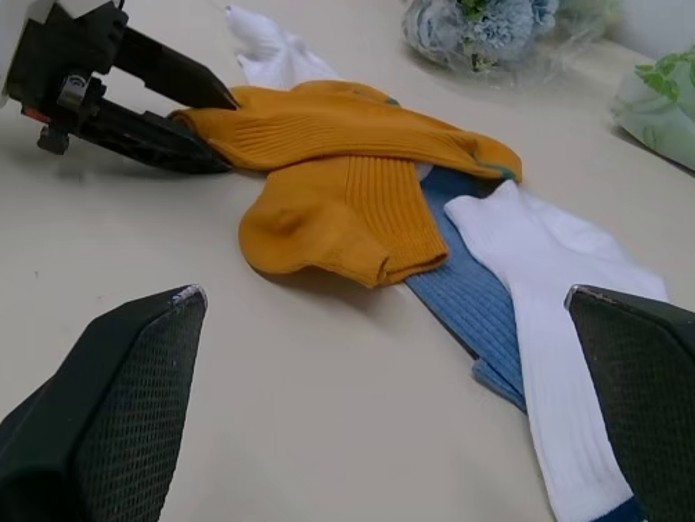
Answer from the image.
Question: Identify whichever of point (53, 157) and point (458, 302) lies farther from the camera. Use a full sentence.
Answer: Of point (53, 157) and point (458, 302), the more distant from the viewpoint is point (53, 157).

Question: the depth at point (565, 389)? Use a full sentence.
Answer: Seen from the camera, point (565, 389) lies at a depth of 19.6 cm.

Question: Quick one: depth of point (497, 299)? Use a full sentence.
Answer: The camera sees point (497, 299) at a depth of 23.2 cm.

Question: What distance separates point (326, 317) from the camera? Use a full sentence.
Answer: Point (326, 317) appears at a camera distance of 22.3 cm.

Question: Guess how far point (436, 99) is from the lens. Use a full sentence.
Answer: In this image, the depth of point (436, 99) is roughly 40.4 cm.

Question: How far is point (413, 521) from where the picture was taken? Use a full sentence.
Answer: Looking through the camera, point (413, 521) is about 16.7 cm away.

